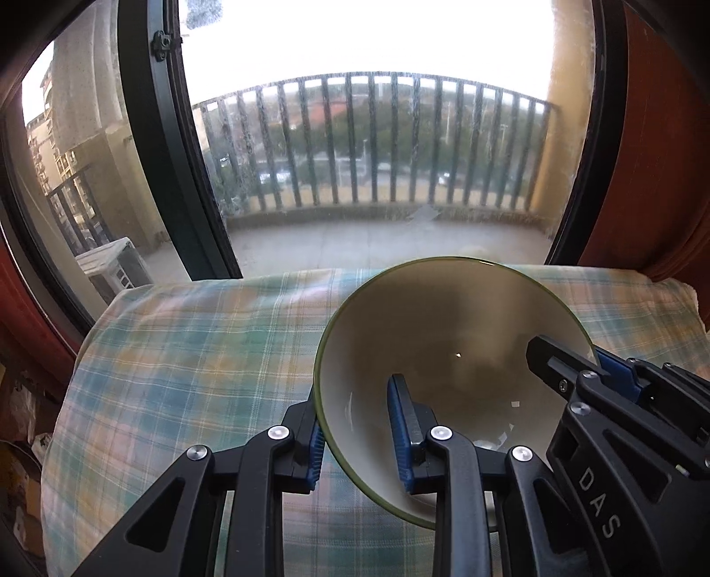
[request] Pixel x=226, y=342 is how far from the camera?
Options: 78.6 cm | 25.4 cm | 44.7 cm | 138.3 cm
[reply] 25.4 cm
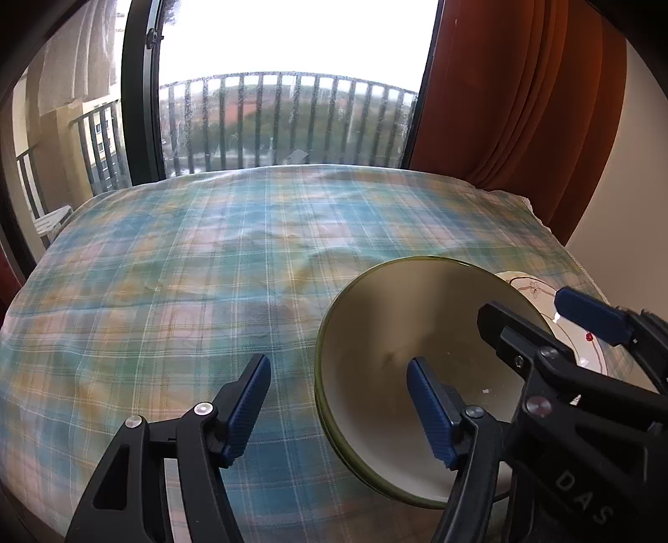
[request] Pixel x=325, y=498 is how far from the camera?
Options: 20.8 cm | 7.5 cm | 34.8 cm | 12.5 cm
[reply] 12.5 cm
